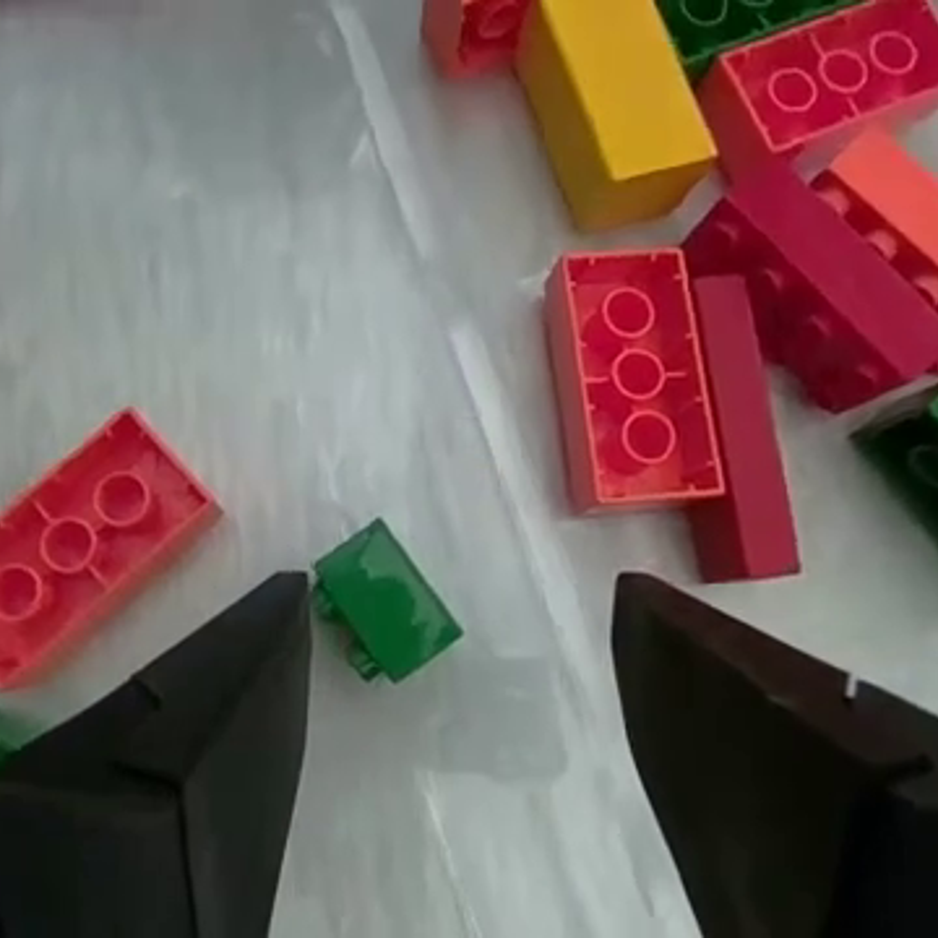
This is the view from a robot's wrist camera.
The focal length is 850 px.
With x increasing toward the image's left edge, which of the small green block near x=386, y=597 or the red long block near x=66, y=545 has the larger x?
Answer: the red long block
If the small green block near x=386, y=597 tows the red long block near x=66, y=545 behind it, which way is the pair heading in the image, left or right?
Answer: right
